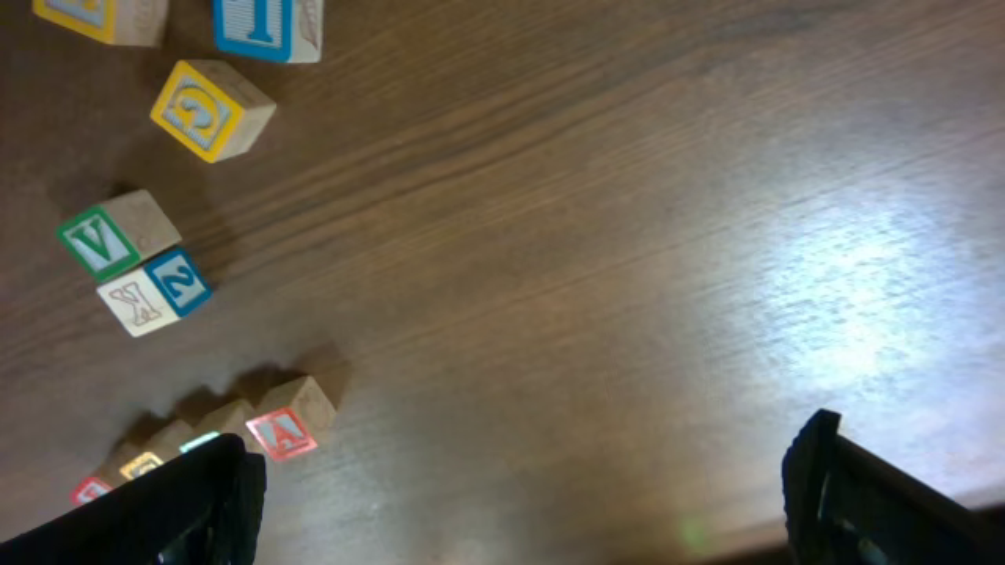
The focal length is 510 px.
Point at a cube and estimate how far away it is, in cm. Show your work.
Pixel: (211, 110)
Edges: (183, 144), (238, 73)
Apparent size = sqrt((238 - 183)^2 + (144 - 73)^2) = 90 px
Real size ≈ 3.9 cm
Distance = focal length * real size / apparent size = 510 * 3.9 / 90 = 22.1 cm
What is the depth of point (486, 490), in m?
0.325
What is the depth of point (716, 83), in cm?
22.4
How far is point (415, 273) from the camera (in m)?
0.268
